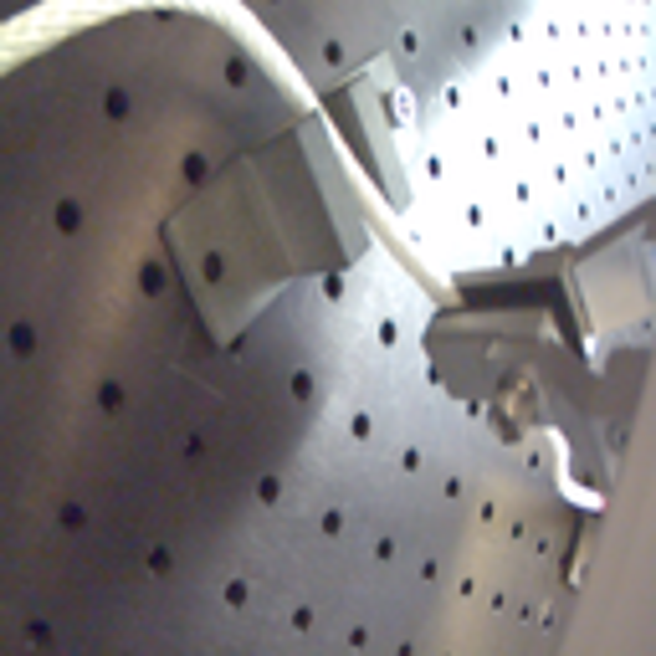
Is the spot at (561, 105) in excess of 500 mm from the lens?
no
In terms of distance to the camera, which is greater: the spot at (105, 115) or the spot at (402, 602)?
the spot at (402, 602)
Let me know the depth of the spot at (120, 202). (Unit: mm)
about 123 mm
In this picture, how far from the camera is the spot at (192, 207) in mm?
about 130 mm
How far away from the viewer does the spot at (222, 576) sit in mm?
about 141 mm
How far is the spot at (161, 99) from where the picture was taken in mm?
about 128 mm
